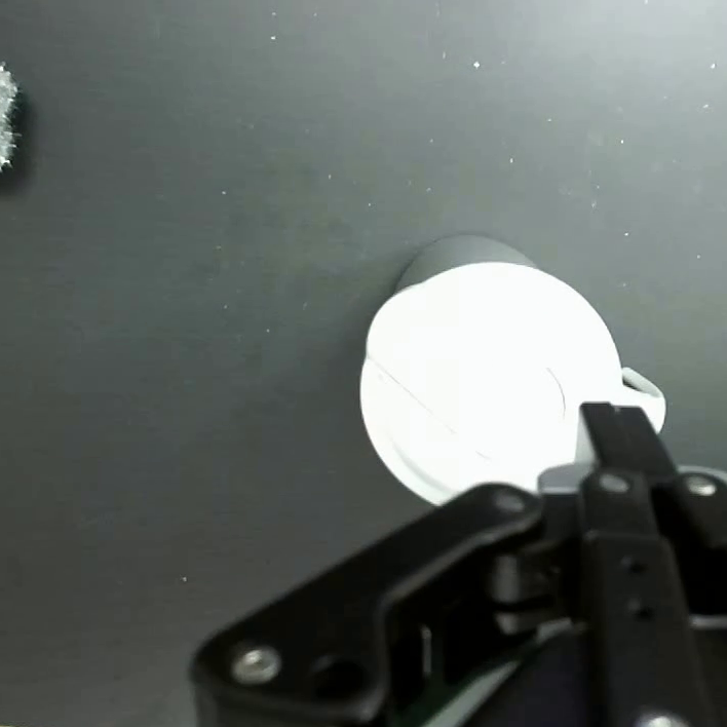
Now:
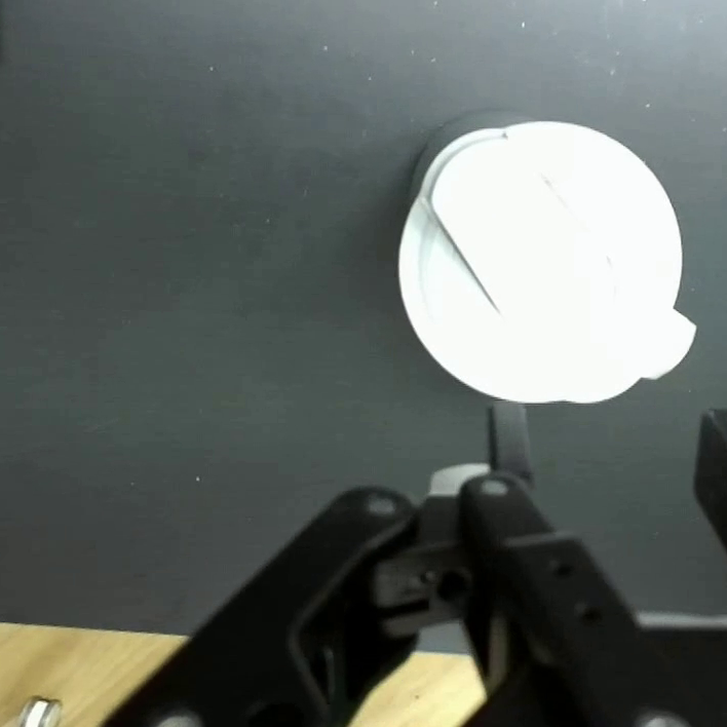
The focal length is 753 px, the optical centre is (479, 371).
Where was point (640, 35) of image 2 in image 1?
[617, 171]
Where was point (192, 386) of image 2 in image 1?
[185, 485]
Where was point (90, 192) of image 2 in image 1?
[103, 300]
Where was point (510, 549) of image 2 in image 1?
on the gripper
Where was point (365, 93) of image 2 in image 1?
[363, 217]
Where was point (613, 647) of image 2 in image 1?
on the gripper
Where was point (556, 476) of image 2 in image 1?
hidden
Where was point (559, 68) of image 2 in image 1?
[543, 199]
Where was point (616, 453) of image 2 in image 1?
hidden
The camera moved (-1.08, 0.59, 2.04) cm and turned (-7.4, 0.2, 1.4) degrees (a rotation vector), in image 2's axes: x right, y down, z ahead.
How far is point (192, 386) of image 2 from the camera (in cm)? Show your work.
In image 1: (185, 485)
Lens distortion: small
With the camera's turn undone = (185, 485) rotated by (7.4, -0.2, -1.4) degrees = (187, 394)
Parallax in y = 394 - 386 = 8 px, too small to triangulate
Depth by eye ≈ 49.1 cm
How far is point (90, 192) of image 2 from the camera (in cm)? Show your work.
In image 1: (103, 300)
Lens distortion: small
With the camera's turn undone = (103, 300) rotated by (7.4, -0.2, -1.4) degrees = (89, 209)
Parallax in y = 209 - 192 = 17 px
Pixels from centre = 209 - 371 = -162 px
Depth = (focal length * move down - pixels from centre * move ahead) / parallax = (753 * 0.59 - (-162) * 2.04) / 17 = (444.27 - (-330.48)) / 17 = 774.75 / 17 = 45.6 cm
